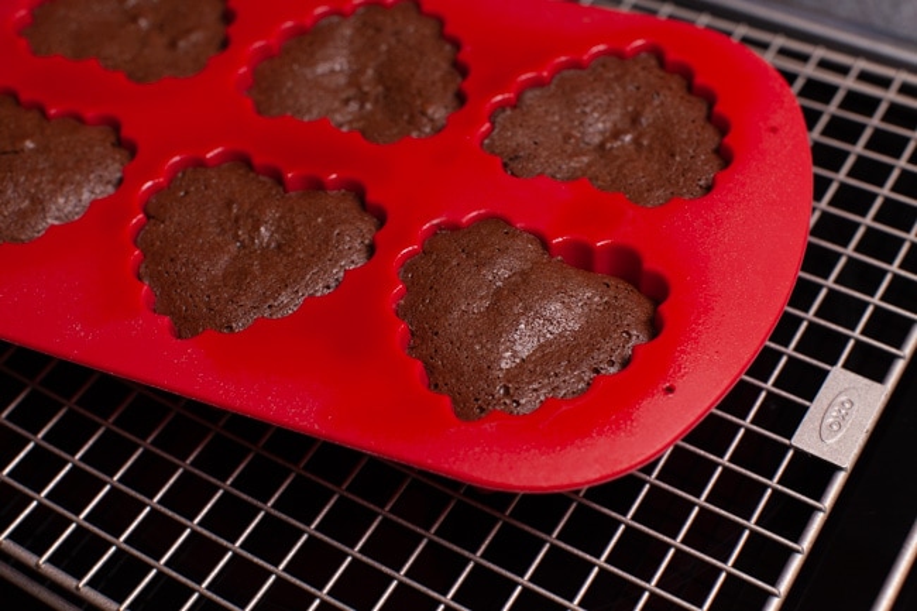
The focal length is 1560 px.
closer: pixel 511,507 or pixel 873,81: pixel 511,507
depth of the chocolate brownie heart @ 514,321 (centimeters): 39.4
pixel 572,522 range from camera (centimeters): 38.9
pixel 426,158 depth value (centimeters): 42.4
